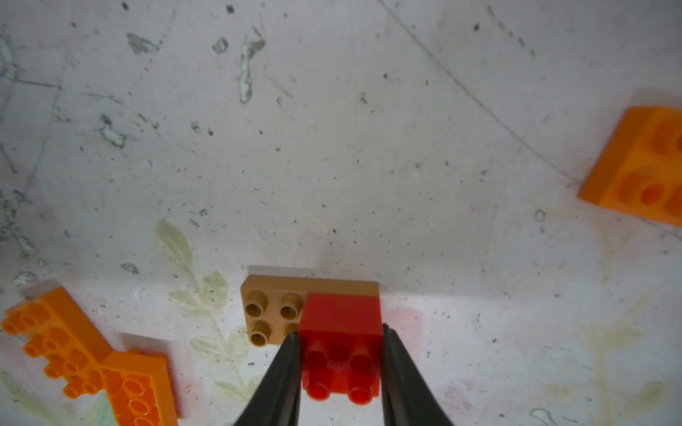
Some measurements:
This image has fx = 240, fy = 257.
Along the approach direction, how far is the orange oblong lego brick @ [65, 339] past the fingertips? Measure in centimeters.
2.5

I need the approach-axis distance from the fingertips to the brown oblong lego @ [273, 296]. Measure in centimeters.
1.8

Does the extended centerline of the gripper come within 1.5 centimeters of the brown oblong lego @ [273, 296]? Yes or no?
No

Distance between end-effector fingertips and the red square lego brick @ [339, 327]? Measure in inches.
0.4

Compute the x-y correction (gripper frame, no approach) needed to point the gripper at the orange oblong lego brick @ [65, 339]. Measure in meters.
0.153 left, then 0.033 down

